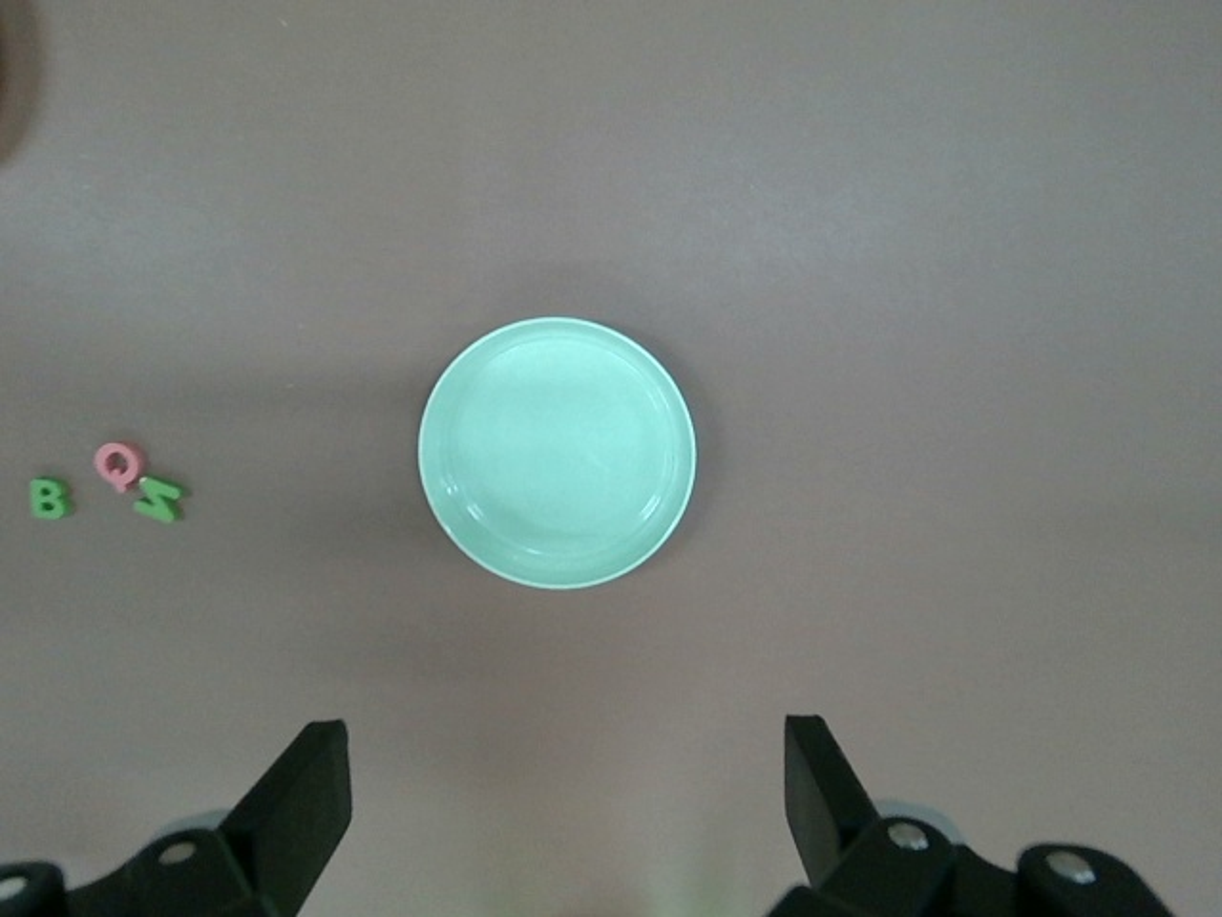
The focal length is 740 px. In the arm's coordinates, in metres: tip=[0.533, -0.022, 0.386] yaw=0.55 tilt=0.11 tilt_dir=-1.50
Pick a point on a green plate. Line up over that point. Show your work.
Green plate: at (558, 440)
Going straight down, the gripper lands at: (622, 430)
Gap right in the image ≈ -0.047 m
Gap up in the image ≈ -0.008 m
Image right, in the arm's axes = (cos(yaw), sin(yaw)) = (cos(0.55), sin(0.55)) = (0.853, 0.523)
Image up, in the arm's axes = (-sin(yaw), cos(yaw)) = (-0.523, 0.853)
Move = gap right × image right + gap up × image up = -0.047 × (0.853, 0.523) + (-0.008) × (-0.523, 0.853) = (-0.036, -0.031) m
Goal = tip + move = (0.533, -0.022) + (-0.036, -0.031) = (0.497, -0.053) m
Length of the move = √((-0.036)² + (-0.031)²) = 0.048 m
Lined up before the move (within 0.02 m)? 0.048 ≥ 0.02, so no
